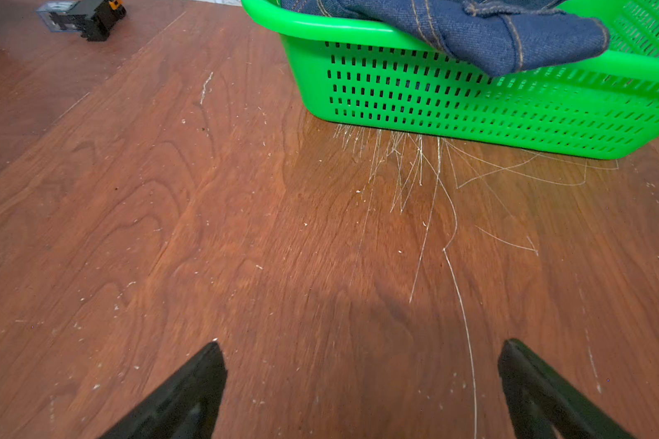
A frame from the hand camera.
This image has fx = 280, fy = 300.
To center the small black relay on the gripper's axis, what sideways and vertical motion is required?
left: 31.5 centimetres; up: 12.1 centimetres

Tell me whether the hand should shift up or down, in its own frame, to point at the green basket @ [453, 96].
up

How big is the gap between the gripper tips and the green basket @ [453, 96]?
roughly 17.7 centimetres

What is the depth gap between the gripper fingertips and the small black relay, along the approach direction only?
roughly 29.2 centimetres

